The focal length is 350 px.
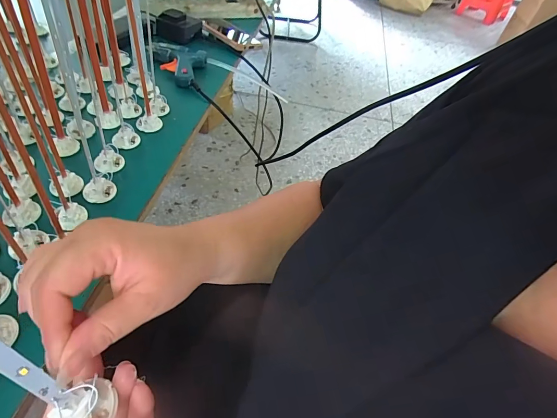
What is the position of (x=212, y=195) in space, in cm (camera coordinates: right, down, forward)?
(-28.6, -5.6, 142.7)

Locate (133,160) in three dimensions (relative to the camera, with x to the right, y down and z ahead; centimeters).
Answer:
(-20.4, -6.7, 45.8)

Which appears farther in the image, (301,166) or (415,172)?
(301,166)

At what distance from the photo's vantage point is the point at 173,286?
21.4 centimetres

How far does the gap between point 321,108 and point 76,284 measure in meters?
2.025

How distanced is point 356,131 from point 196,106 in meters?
1.435

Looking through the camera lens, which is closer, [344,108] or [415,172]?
[415,172]

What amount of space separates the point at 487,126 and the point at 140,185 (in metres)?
0.373

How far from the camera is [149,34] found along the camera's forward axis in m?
0.711

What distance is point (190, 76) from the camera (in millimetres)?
607

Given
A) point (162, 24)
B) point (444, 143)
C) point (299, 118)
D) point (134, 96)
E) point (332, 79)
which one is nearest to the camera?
point (444, 143)

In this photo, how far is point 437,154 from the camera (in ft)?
0.713

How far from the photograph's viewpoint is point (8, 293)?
0.300m

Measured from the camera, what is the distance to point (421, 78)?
2490mm

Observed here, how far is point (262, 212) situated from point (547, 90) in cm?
20.3

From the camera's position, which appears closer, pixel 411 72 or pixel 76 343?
pixel 76 343

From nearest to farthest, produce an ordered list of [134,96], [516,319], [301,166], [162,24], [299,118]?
[516,319] < [134,96] < [162,24] < [301,166] < [299,118]

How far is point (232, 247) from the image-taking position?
0.267 m

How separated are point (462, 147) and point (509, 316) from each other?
0.315ft

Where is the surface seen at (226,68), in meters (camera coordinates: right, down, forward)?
(-0.106, -0.278, 0.677)

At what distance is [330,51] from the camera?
261.1cm

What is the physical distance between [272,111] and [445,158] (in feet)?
5.496

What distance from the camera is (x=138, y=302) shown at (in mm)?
193
